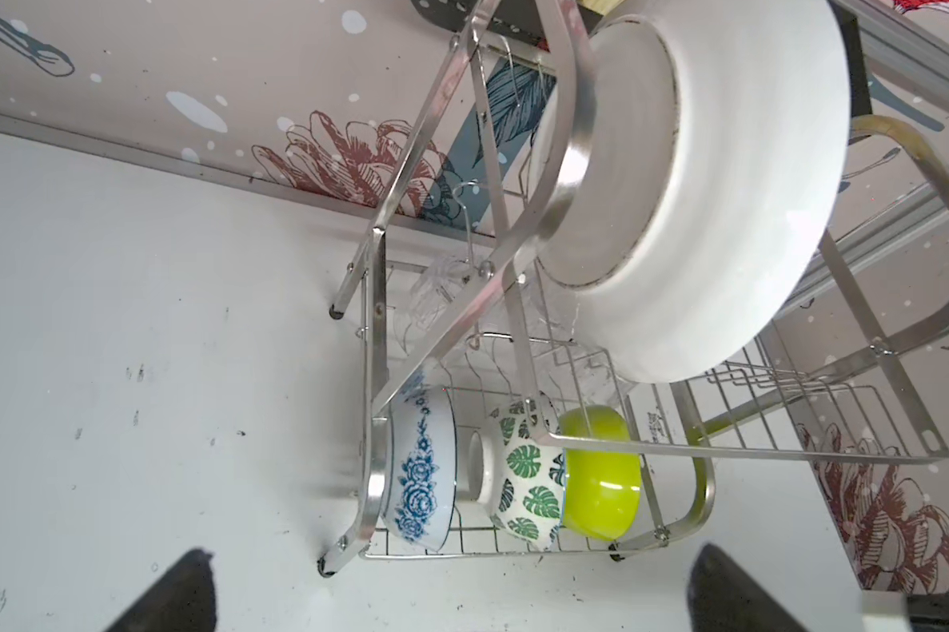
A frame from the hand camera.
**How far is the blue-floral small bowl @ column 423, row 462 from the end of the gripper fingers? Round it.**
around 0.30 m

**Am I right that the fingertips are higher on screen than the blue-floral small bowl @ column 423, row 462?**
no

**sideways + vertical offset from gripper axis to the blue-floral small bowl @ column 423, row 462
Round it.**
0.01 m left, 0.20 m down

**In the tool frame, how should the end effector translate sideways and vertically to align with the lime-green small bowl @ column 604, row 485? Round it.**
0.13 m right, 0.27 m down

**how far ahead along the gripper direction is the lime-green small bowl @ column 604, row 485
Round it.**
around 0.26 m

